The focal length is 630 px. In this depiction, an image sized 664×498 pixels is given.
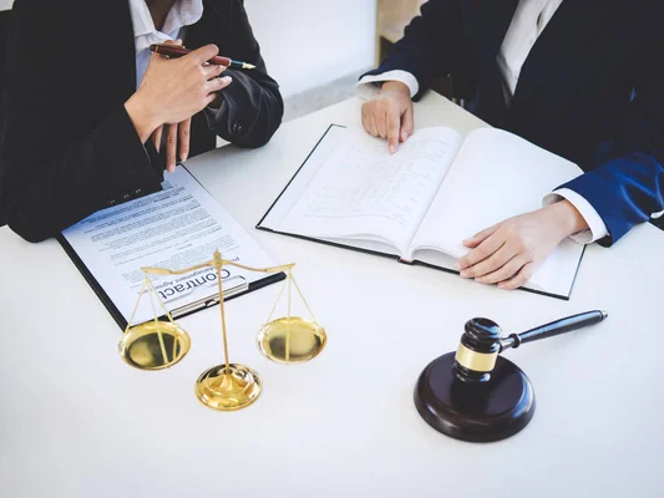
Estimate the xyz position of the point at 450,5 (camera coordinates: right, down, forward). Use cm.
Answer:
(30, -63, 162)

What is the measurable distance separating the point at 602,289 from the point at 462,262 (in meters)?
0.23

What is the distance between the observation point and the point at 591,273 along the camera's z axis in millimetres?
1045

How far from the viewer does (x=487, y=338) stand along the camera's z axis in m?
0.77

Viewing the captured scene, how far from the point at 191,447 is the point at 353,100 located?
0.98 meters

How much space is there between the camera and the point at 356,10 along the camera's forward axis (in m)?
2.95

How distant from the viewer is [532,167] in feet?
4.04

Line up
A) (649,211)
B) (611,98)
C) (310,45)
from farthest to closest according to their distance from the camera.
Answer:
(310,45)
(611,98)
(649,211)

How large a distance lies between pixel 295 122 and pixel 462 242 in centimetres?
57

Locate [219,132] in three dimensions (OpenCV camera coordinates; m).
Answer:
(-0.23, -0.24, 1.31)

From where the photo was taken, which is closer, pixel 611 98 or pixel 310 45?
pixel 611 98

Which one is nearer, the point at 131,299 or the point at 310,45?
the point at 131,299

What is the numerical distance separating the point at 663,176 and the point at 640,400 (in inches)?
20.3

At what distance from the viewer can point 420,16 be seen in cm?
168

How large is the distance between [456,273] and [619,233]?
0.30 m

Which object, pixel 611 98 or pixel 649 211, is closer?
pixel 649 211

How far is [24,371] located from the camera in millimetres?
875

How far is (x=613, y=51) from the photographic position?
1305 mm

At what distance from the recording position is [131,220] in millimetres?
1132

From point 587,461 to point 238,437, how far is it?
0.43m

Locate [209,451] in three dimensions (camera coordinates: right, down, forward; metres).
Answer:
(-0.15, 0.25, 0.78)

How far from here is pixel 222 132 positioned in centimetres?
129

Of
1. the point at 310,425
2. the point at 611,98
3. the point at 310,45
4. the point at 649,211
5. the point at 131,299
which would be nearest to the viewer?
the point at 310,425
